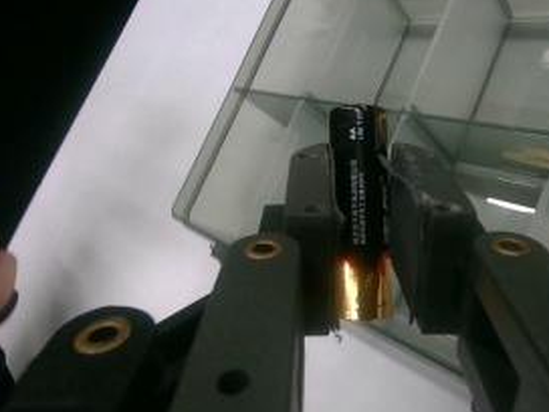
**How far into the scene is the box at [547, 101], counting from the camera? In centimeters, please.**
around 14.4 cm

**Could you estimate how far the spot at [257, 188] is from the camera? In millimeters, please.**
around 222 mm

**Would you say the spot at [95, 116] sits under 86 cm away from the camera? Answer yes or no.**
yes

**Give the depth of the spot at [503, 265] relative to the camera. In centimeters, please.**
around 6.5 cm

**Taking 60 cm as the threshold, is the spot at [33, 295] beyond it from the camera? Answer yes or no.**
no

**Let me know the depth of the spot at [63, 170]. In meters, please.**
around 0.414 m

